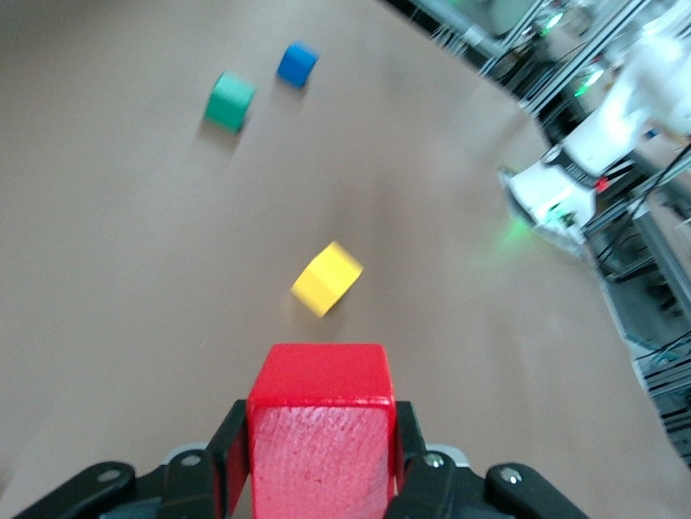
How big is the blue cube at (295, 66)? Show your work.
True span ≈ 6.9 cm
Opposite edges: (288, 82), (306, 45)
Span in pixels = √((306 − 288)² + (82 − 45)²) = 41 px
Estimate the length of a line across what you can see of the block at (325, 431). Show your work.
True span ≈ 4.9 cm
Opposite edges: (248, 431), (394, 431)
Span in pixels = 394 − 248 = 146 px
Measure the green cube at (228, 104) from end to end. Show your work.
True span ≈ 6.8 cm
Opposite edges: (220, 124), (239, 78)
Span in pixels = √((239 − 220)² + (124 − 78)²) = 50 px
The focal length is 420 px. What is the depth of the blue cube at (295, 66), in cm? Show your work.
Distance from the camera = focal length × true span ÷ span in pixels = 420 × 6.9 ÷ 41 = 70.7 cm
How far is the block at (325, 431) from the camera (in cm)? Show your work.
Distance from the camera = focal length × true span ÷ span in pixels = 420 × 4.9 ÷ 146 = 14.1 cm
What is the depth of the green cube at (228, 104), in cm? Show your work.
Distance from the camera = focal length × true span ÷ span in pixels = 420 × 6.8 ÷ 50 = 57.1 cm
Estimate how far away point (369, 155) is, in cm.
75.0
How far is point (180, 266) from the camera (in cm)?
42.8
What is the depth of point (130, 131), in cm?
49.6
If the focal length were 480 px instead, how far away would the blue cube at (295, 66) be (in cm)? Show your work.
Distance from the camera = focal length × true span ÷ span in pixels = 480 × 6.9 ÷ 41 = 80.8 cm
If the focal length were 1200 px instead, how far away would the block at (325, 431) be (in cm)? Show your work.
Distance from the camera = focal length × true span ÷ span in pixels = 1200 × 4.9 ÷ 146 = 40.3 cm
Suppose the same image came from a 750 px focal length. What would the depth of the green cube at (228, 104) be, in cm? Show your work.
Distance from the camera = focal length × true span ÷ span in pixels = 750 × 6.8 ÷ 50 = 102.0 cm
